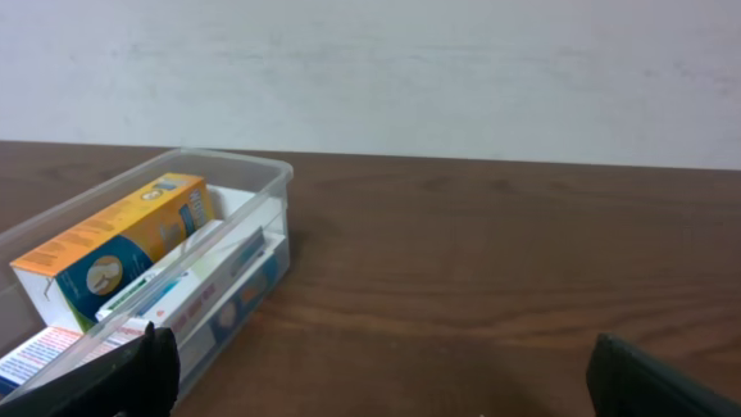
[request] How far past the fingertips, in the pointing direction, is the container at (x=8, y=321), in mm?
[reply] 141
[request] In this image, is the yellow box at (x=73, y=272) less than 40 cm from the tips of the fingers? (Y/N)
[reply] Y
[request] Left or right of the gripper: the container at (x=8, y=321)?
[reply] left
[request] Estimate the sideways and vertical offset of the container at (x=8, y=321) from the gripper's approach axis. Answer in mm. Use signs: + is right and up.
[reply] [-244, -105]
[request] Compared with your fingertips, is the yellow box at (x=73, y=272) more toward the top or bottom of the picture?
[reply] top
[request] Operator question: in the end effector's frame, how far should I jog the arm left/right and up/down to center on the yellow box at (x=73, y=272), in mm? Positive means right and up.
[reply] [-193, -70]
